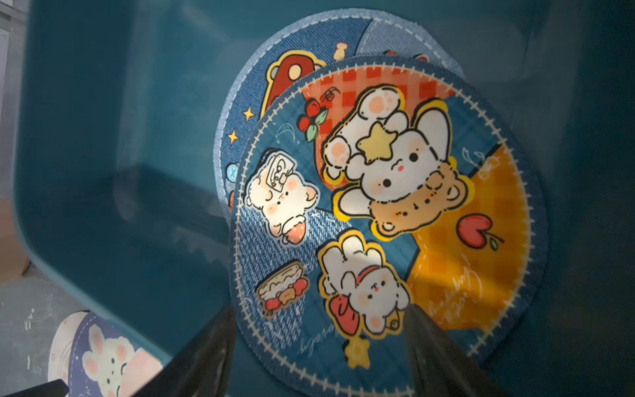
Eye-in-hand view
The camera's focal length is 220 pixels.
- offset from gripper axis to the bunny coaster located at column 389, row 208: 1.6 inches to the right / 0.9 inches up
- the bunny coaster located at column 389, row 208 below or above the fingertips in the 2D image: above
